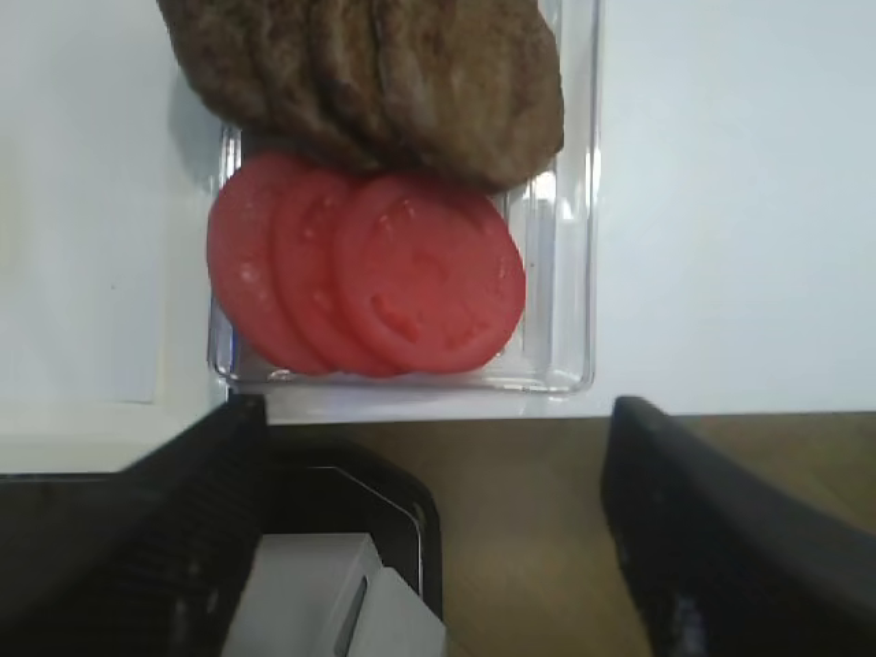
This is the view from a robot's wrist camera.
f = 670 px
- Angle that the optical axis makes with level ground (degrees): 88
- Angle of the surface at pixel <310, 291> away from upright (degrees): 61
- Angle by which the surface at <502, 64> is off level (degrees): 36
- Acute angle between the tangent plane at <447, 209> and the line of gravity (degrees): 56
